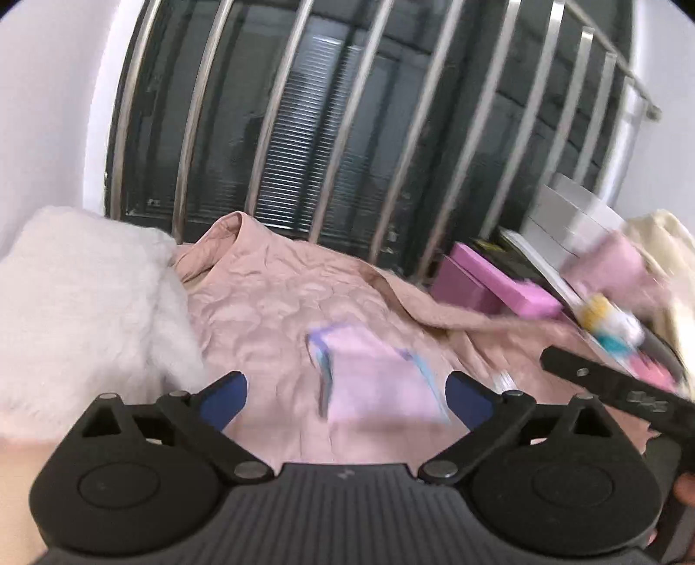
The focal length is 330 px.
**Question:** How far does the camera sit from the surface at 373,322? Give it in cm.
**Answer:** about 52.1 cm

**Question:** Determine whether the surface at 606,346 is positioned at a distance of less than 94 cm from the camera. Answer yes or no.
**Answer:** yes

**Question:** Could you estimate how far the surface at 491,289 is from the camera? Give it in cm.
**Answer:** about 58.0 cm

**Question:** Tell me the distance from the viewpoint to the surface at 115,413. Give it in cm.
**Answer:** about 7.0 cm

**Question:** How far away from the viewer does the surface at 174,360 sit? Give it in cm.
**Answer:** about 25.5 cm

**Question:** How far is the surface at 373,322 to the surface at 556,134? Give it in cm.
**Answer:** about 68.4 cm

